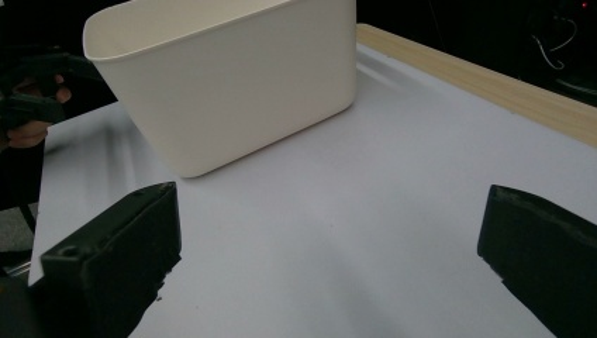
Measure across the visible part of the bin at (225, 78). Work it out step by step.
Actual size ~ 24.7 cm
Edge pixels: (111, 88), (355, 88)
Apparent size = 355 - 111 = 244 px
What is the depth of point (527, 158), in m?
0.28
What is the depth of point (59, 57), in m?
0.36
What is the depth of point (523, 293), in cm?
7.5
